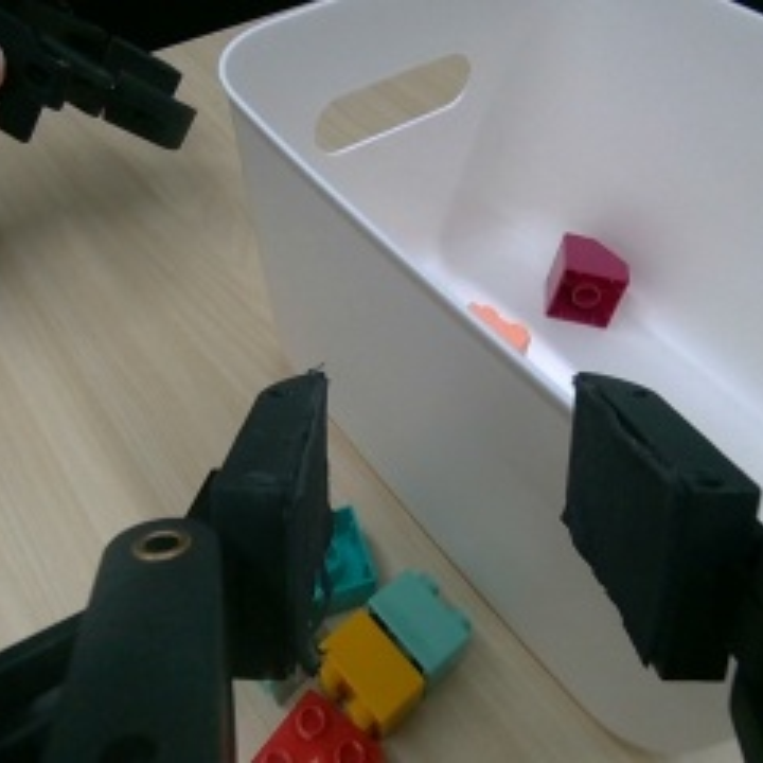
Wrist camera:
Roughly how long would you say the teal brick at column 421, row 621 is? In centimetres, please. It's 3.1 centimetres long.
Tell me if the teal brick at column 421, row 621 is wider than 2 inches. No.
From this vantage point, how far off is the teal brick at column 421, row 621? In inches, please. Around 9.0 inches.
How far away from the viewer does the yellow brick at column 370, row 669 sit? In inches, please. It's roughly 8.6 inches from the lens.
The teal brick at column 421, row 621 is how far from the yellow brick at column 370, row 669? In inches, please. About 0.9 inches, straight-line.
